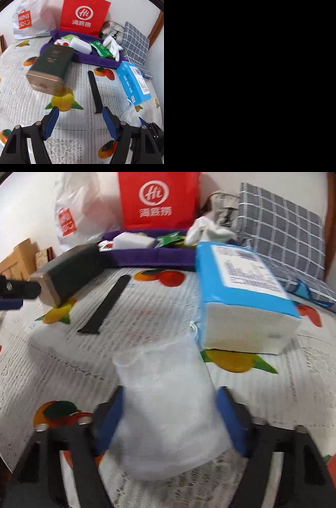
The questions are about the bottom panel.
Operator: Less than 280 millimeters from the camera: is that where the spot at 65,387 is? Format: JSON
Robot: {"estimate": true}
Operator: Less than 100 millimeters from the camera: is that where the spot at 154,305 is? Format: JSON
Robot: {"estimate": false}
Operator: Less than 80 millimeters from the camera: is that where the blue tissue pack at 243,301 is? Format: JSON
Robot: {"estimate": false}
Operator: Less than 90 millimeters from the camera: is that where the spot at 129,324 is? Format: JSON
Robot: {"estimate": false}
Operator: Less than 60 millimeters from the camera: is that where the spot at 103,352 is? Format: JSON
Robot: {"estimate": false}
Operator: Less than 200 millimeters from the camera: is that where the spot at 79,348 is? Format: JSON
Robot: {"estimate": true}
